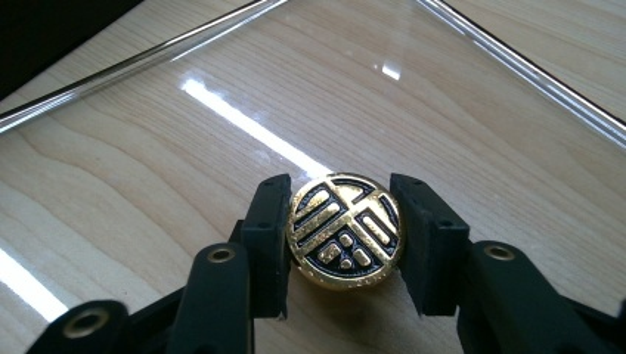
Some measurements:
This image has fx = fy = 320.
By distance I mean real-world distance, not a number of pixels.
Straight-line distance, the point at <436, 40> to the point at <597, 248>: 0.113 meters.
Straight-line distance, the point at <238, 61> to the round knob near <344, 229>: 0.110 meters.
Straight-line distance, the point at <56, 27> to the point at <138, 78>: 0.042 meters.
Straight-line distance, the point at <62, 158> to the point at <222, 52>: 0.083 meters.
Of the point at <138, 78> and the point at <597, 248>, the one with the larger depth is the point at <138, 78>.
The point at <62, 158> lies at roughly 0.129 meters from the camera.
